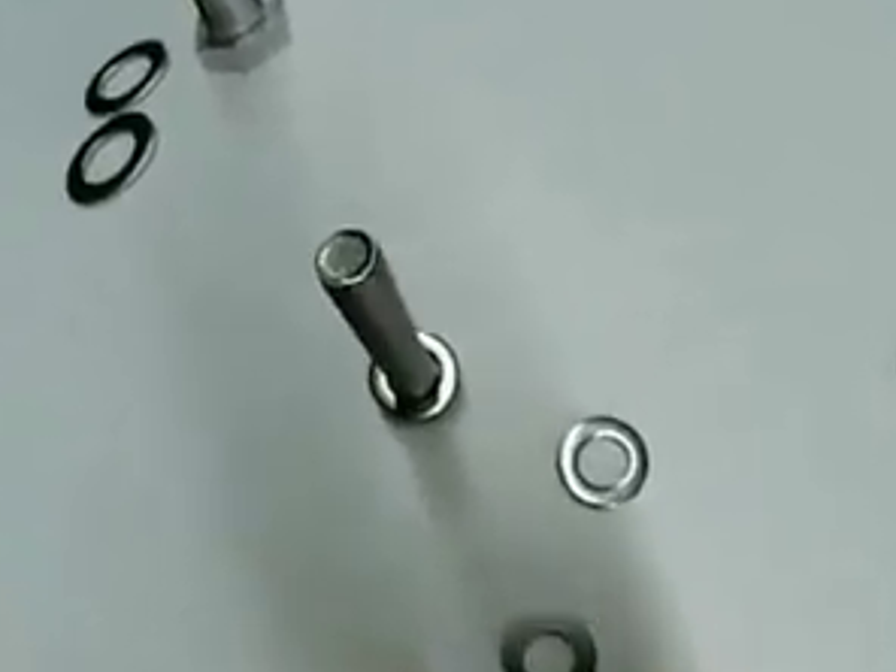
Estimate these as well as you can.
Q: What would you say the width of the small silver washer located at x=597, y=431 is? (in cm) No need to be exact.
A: 2cm
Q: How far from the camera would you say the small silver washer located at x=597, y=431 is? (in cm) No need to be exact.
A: 14cm
